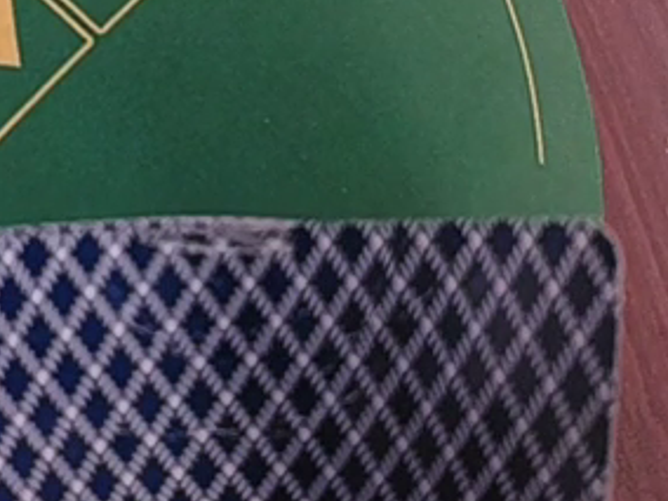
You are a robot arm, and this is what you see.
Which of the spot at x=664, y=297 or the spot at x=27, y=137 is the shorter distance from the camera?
the spot at x=27, y=137

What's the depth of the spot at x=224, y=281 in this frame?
around 6.0 centimeters

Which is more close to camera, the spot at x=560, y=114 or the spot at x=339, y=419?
the spot at x=339, y=419

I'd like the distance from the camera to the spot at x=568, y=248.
around 5.9 centimeters

